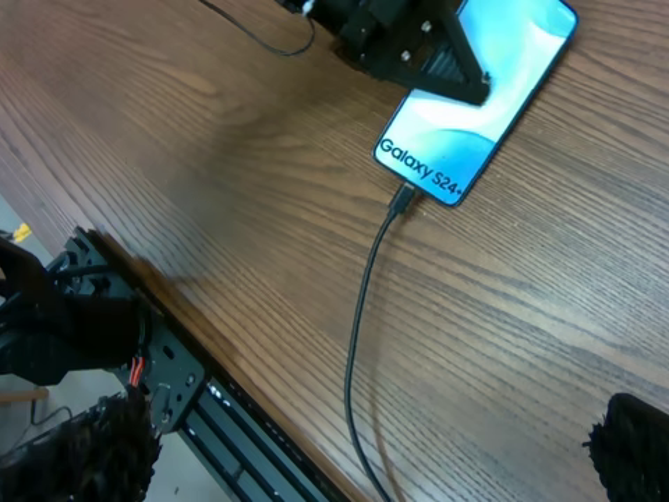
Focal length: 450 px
<question>In this picture, the phone is left of the gripper or right?</question>
<answer>right</answer>
<question>Approach-axis distance from fingertips to the phone, please.</question>
<answer>about 26 centimeters</answer>
